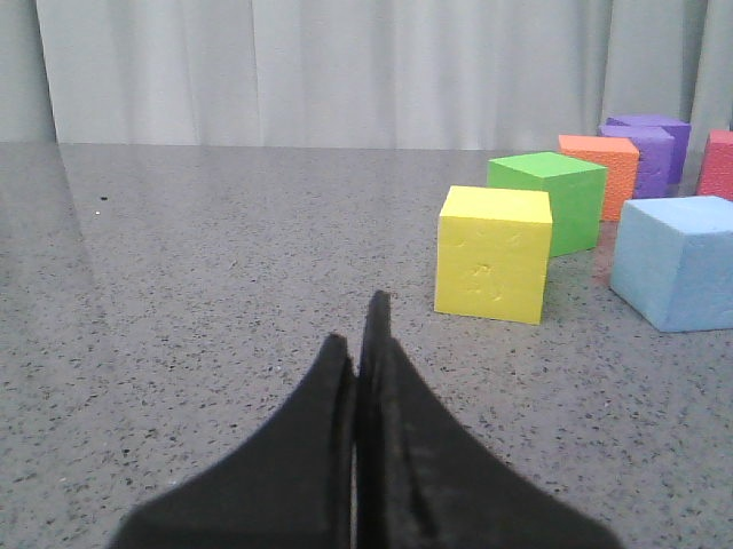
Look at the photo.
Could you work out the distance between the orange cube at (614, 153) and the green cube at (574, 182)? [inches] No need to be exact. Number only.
4
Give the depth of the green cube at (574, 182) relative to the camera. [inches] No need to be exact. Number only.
15
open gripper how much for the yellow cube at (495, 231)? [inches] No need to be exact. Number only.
2
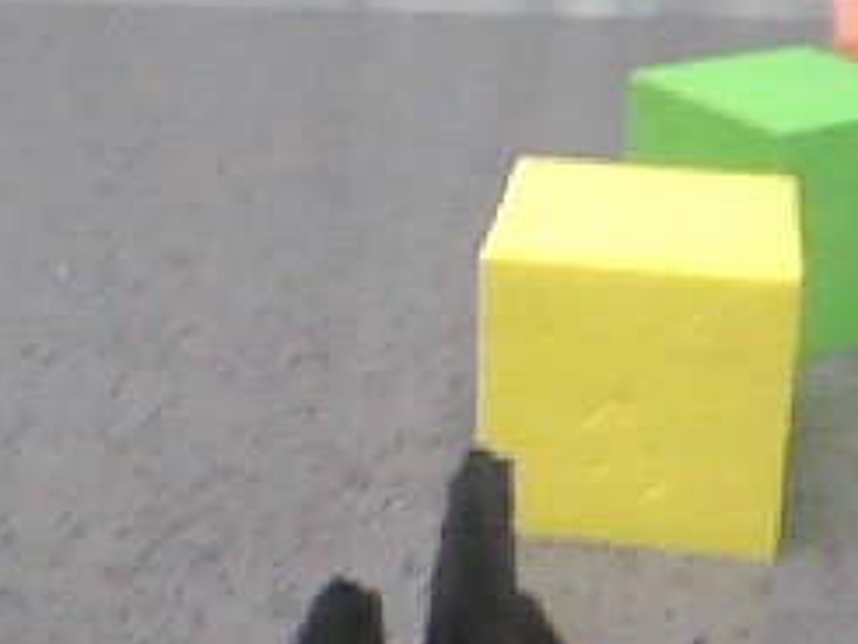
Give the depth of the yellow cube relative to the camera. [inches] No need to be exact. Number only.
12
